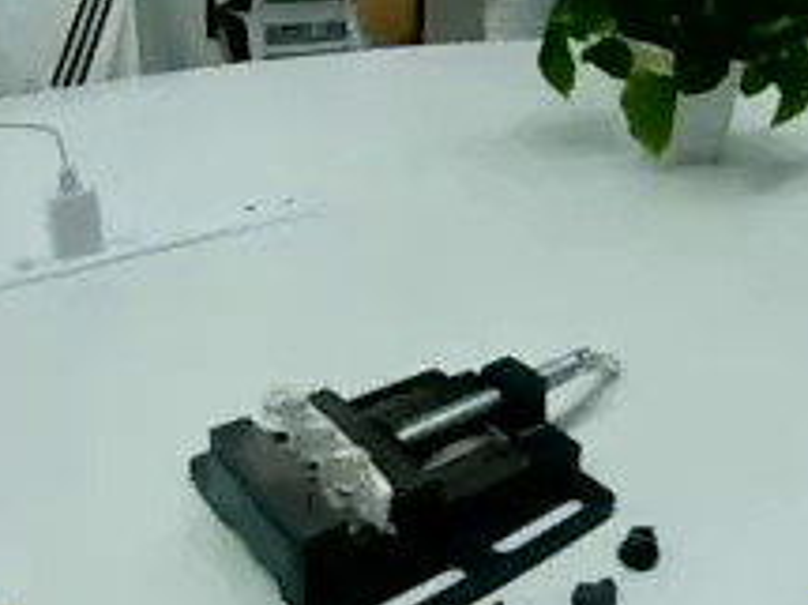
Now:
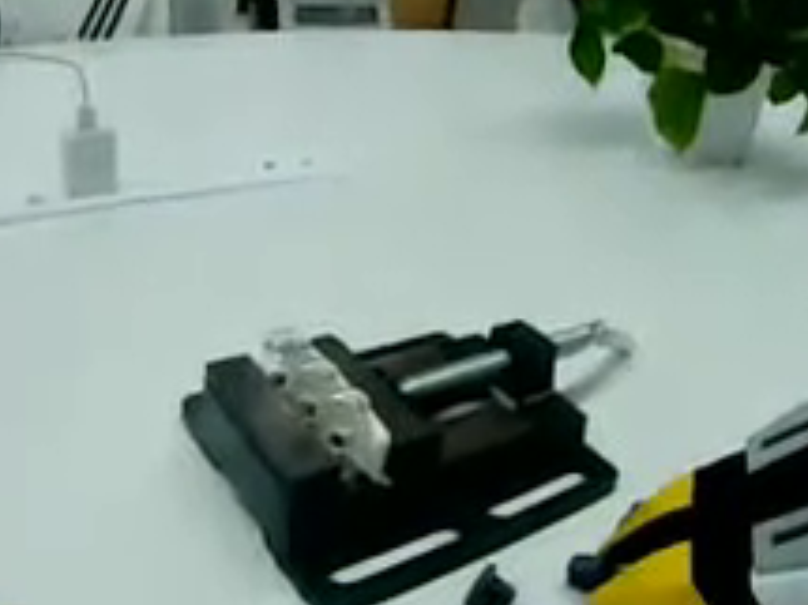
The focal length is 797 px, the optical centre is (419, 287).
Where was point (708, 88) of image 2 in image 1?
[679, 89]
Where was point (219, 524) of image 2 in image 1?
[234, 580]
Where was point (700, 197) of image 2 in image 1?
[680, 198]
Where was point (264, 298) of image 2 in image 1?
[259, 353]
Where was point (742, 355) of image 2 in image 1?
[732, 358]
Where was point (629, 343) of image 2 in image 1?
[617, 365]
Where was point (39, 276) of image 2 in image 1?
[35, 343]
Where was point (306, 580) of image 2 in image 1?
out of view
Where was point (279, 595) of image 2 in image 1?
out of view
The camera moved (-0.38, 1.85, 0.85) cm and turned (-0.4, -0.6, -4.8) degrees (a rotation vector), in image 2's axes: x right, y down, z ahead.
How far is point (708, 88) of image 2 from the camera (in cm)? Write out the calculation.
Match in image 1: (679, 89)
Lens distortion: too large to triangulate
Estimated depth ≈ 76.4 cm
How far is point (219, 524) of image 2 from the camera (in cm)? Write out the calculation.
Match in image 1: (234, 580)
Lens distortion: too large to triangulate
Estimated depth ≈ 28.8 cm
